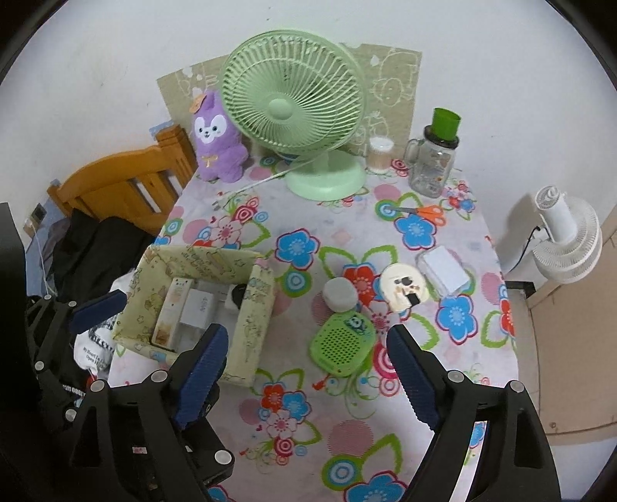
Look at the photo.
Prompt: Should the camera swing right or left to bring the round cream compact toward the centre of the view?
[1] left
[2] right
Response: [2] right

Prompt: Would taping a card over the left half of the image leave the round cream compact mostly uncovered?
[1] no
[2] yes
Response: [2] yes

